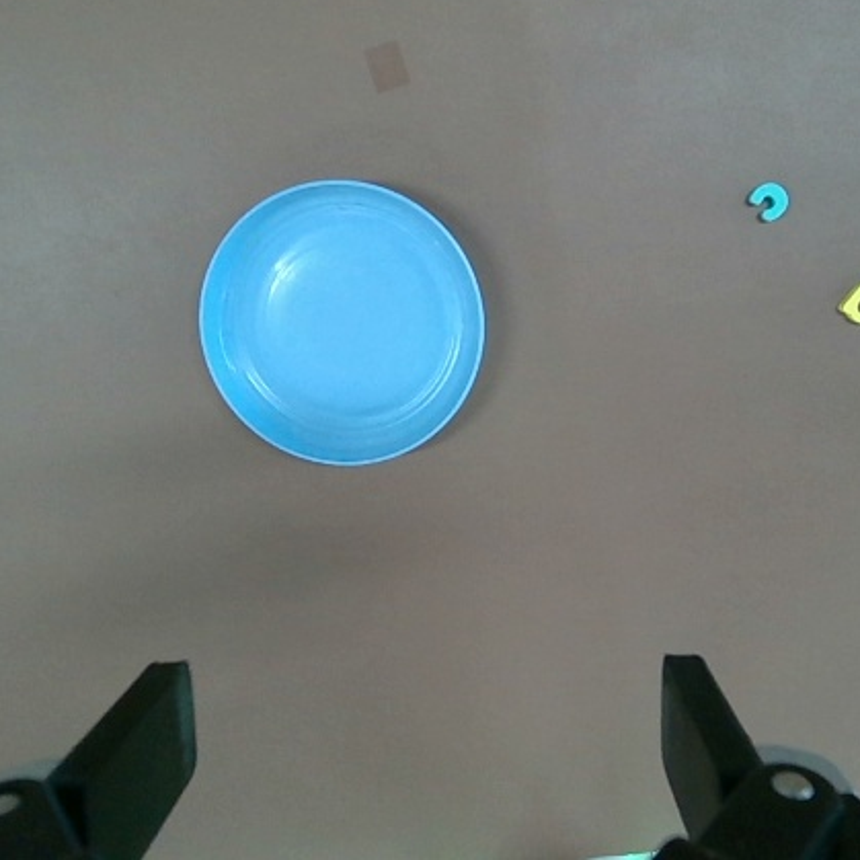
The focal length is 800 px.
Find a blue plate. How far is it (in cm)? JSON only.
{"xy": [341, 317], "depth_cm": 57.0}
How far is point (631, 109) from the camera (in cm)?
54.4
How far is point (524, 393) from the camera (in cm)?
58.3
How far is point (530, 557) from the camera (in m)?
0.605
